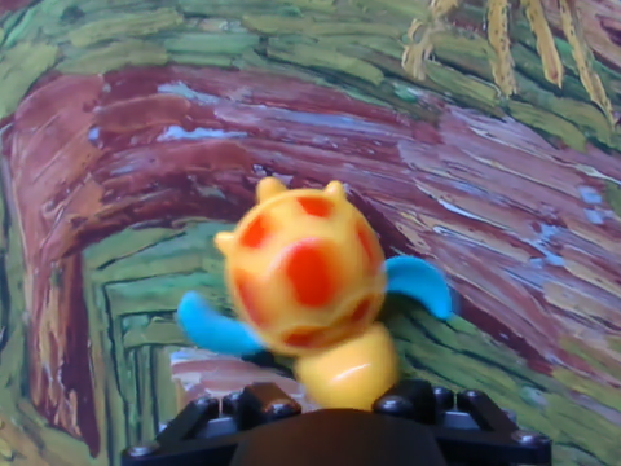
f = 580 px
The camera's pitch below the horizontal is 85 degrees.
